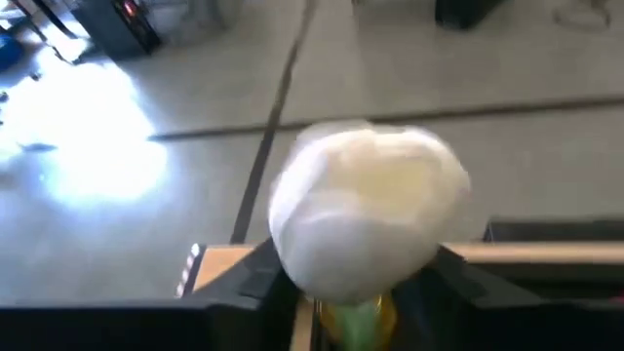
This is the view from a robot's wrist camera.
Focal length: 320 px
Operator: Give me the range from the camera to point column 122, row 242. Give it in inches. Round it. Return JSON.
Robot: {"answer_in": 61}
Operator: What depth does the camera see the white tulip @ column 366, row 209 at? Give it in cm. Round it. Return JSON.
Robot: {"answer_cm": 7}
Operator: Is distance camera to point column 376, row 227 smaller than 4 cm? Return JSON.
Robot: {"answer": false}
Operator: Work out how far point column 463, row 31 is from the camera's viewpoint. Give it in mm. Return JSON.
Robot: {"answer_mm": 1868}
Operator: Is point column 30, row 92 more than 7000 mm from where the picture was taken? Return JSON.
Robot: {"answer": false}
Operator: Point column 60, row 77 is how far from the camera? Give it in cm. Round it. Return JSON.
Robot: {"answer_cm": 282}
